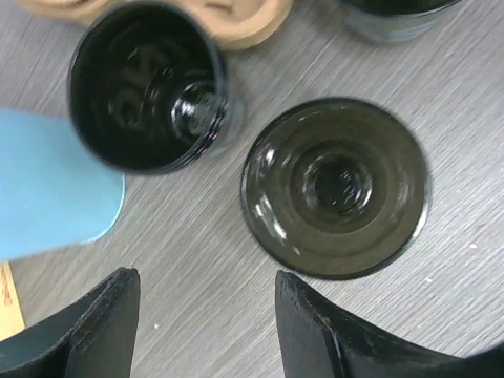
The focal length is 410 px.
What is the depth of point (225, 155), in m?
0.31
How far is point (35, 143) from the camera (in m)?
0.25
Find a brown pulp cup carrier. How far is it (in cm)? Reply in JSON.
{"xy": [240, 6], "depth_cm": 27.1}
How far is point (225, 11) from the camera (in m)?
0.27
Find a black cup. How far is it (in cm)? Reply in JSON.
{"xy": [154, 103], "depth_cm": 28.3}
